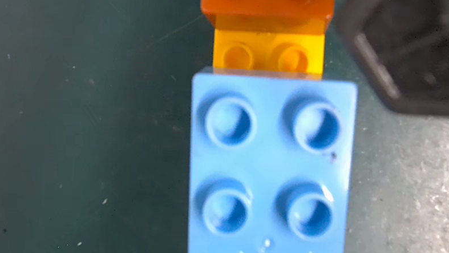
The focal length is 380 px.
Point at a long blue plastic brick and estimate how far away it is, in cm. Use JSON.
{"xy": [272, 125], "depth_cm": 7.6}
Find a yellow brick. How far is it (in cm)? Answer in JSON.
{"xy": [261, 51], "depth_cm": 9.3}
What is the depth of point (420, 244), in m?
0.14
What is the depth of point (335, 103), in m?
0.07
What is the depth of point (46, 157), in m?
0.15
